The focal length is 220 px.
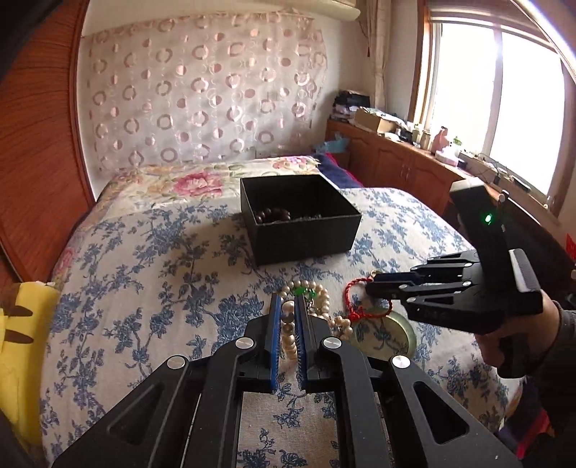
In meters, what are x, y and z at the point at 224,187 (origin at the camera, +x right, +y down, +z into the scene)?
(-0.319, -0.291, 1.055)

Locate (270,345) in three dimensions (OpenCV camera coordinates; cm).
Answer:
(-0.6, 3.9, 7.9)

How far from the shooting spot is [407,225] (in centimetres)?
35.9

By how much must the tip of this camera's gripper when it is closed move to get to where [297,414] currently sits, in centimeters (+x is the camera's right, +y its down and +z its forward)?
(0.8, 9.3, 0.2)

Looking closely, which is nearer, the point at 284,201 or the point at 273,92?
the point at 284,201

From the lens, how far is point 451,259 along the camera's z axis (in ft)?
0.641

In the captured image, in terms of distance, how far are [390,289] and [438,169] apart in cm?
134.3

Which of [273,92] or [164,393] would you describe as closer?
[164,393]

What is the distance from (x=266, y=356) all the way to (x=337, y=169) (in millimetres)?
1400

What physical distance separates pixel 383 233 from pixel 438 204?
1.193 metres

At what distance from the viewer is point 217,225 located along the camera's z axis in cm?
31.0

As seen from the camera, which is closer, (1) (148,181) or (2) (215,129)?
(1) (148,181)

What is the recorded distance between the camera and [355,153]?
1.811 m

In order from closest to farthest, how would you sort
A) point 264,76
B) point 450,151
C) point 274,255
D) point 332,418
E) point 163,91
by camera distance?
point 332,418, point 274,255, point 450,151, point 163,91, point 264,76

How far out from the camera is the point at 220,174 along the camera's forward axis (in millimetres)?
1174

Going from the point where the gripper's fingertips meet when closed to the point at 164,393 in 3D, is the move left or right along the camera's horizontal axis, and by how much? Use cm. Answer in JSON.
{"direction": "left", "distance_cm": 3.7}

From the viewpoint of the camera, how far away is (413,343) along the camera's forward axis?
0.594 feet

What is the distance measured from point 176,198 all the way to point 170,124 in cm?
114.9

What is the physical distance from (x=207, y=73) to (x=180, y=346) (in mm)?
2067

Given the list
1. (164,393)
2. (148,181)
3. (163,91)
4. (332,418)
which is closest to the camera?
(164,393)

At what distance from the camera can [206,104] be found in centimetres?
156.8

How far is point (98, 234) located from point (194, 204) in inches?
7.29

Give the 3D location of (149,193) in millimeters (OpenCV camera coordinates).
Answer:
(-717, -267, 965)

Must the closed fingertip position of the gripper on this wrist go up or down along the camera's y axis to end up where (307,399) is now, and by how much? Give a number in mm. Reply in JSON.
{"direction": "down", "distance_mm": 86}

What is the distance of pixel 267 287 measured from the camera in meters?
0.231

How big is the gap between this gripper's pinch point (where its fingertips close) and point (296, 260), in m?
0.137

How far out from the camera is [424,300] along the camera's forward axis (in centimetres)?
15.1
